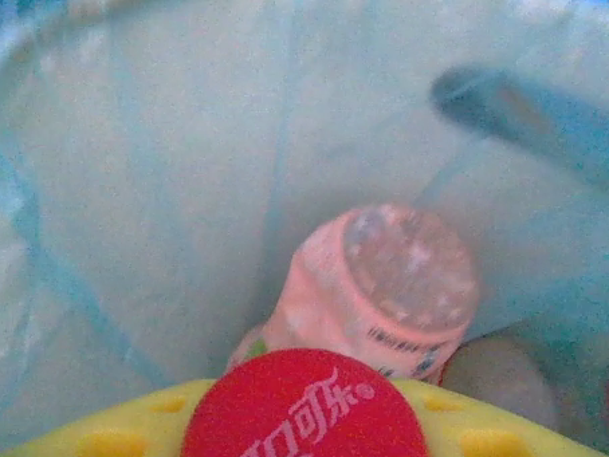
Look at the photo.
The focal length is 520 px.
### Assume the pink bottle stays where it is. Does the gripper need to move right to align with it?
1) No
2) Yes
2)

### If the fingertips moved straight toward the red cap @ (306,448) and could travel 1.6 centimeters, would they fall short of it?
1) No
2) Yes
2)

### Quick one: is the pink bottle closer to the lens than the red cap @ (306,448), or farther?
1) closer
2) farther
2)

